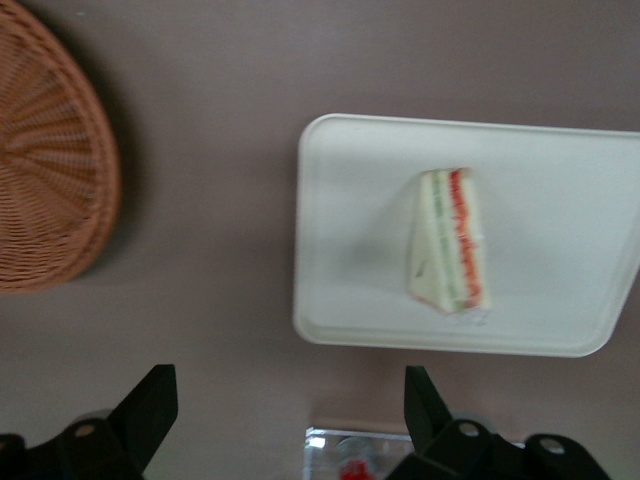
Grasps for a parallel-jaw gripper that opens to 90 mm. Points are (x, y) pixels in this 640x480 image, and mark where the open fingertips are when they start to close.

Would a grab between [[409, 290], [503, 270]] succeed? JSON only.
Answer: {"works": true}

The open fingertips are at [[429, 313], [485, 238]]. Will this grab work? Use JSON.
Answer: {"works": false, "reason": "slips"}

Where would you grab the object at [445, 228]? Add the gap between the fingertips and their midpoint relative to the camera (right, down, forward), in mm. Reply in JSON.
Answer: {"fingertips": [[407, 280], [504, 274]], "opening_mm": 89, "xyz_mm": [124, 30, 360]}

